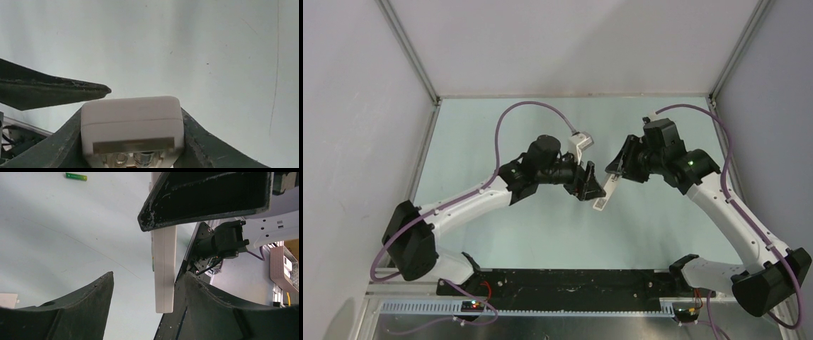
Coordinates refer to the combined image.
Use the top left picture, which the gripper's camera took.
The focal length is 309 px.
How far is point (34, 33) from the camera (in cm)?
54.2
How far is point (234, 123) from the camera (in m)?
0.365
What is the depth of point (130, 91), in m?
0.447
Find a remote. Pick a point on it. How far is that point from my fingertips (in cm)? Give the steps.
Where the fingertips would meet: pixel (133, 112), depth ≈ 14.9 cm
Remote: pixel (132, 126), depth ≈ 10.3 cm
Ahead = object depth - fingertip depth = 10.3 - 14.9 = -4.6 cm
Right of the fingertips ≈ 0.0 cm
Down from the fingertips ≈ -0.1 cm
Distance = sqrt(ahead^2 + right^2 + down^2) = sqrt((-4.6)^2 + 0.0^2 + (-0.1)^2) = 4.6 cm
